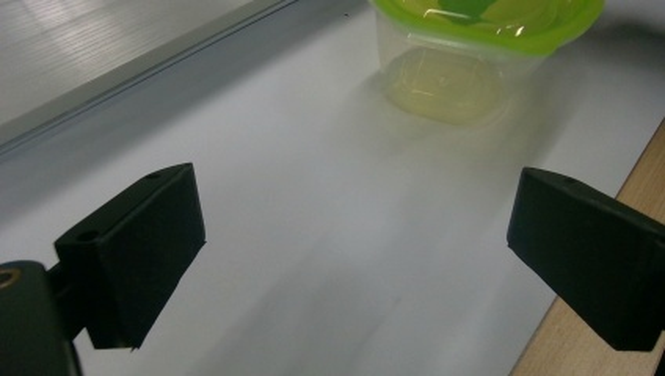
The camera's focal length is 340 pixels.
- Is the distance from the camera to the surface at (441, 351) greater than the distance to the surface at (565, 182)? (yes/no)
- Yes
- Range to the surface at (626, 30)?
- Approximately 23.8 cm
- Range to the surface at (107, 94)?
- Approximately 19.4 cm
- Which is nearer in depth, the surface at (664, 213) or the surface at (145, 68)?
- The surface at (664, 213)
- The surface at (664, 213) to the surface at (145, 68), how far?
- Approximately 28.1 cm
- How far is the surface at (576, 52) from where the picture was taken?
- Approximately 22.4 cm
